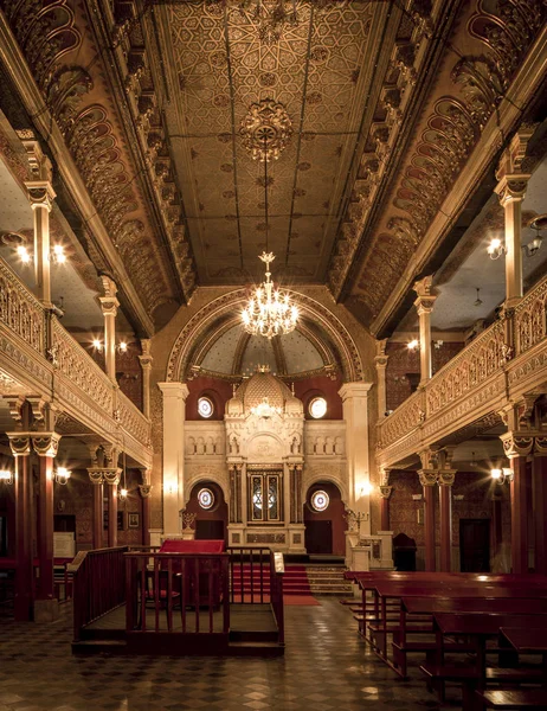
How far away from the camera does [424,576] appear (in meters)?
11.2

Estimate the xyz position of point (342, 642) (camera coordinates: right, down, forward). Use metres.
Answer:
(0.89, 3.69, 10.91)

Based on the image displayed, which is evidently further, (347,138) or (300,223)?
(300,223)

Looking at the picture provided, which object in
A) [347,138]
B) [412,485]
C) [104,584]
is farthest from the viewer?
[412,485]

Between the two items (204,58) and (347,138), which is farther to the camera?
(347,138)

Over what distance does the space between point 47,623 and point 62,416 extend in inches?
136

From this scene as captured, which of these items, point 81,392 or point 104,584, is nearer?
point 104,584

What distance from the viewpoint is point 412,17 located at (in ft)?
36.9

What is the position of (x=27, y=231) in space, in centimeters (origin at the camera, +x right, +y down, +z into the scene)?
(-452, -228, 1559)

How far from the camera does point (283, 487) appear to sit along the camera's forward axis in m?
25.3

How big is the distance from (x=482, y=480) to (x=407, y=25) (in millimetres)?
15667

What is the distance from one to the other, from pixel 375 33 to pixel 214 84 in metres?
3.01

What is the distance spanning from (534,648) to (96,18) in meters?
8.89

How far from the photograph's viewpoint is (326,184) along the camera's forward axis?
59.9ft

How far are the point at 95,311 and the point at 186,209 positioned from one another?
383cm

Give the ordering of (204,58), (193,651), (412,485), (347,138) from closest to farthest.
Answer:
(193,651)
(204,58)
(347,138)
(412,485)

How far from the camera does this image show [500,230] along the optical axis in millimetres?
15812

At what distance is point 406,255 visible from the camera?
61.0 feet

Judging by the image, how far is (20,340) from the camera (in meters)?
11.0

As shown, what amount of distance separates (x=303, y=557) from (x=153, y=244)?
10.3 meters

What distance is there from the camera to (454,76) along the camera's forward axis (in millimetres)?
11883

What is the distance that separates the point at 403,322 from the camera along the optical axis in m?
23.0

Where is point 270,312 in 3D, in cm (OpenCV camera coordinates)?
(-6, -86, 1697)
